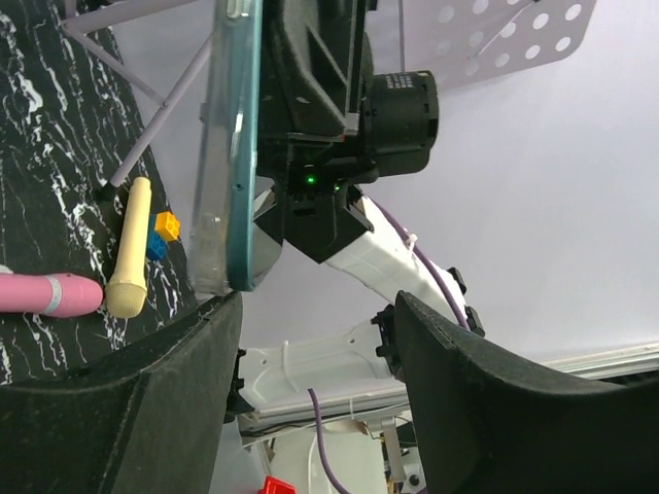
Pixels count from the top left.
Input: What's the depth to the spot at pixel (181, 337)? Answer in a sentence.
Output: It's 9.6 centimetres away.
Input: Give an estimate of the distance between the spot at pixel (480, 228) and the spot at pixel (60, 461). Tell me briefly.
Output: Roughly 78.8 centimetres.
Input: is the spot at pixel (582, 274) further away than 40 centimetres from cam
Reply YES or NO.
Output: YES.
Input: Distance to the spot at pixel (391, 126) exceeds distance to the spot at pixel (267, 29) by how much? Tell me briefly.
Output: Around 15.3 centimetres deeper.
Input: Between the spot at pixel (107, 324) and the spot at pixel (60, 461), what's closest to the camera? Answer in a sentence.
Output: The spot at pixel (60, 461) is nearer.
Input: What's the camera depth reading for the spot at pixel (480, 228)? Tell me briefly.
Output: Somewhere near 76.3 centimetres.
